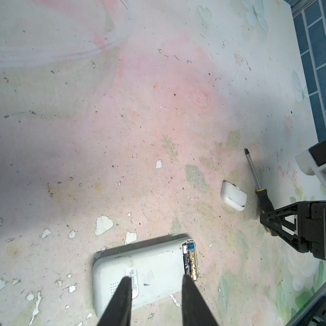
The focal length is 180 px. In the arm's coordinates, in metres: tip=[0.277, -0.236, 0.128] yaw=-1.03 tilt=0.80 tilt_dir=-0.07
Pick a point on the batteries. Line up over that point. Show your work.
Batteries: at (191, 262)
Spot straight below the gripper: (95, 246)
Gap right in the image ≈ 0.121 m
Gap up in the image ≈ -0.027 m
Image right, in the arm's axes = (cos(yaw), sin(yaw)) = (cos(-1.03), sin(-1.03)) = (0.515, -0.857)
Image up, in the arm's axes = (-sin(yaw), cos(yaw)) = (0.857, 0.515)
Move = gap right × image right + gap up × image up = 0.121 × (0.515, -0.857) + (-0.027) × (0.857, 0.515) = (0.039, -0.118) m
Target = tip + move = (0.277, -0.236) + (0.039, -0.118) = (0.316, -0.354) m
Distance to move = √(0.039² + (-0.118)²) = 0.124 m
Already lined up (within 0.02 m)? 0.124 ≥ 0.02, so no
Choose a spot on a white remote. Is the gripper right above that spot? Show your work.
White remote: at (141, 271)
Spot straight below the gripper: (95, 246)
Gap right in the image ≈ 0.046 m
Gap up in the image ≈ -0.026 m
Image right, in the arm's axes = (cos(yaw), sin(yaw)) = (cos(-1.03), sin(-1.03)) = (0.515, -0.857)
Image up, in the arm's axes = (-sin(yaw), cos(yaw)) = (0.857, 0.515)
Move = gap right × image right + gap up × image up = 0.046 × (0.515, -0.857) + (-0.026) × (0.857, 0.515) = (0.001, -0.053) m
Target = tip + move = (0.277, -0.236) + (0.001, -0.053) = (0.278, -0.289) m
Distance to move = √(0.001² + (-0.053)²) = 0.053 m
Lined up (within 0.02 m)? 0.053 ≥ 0.02, so no
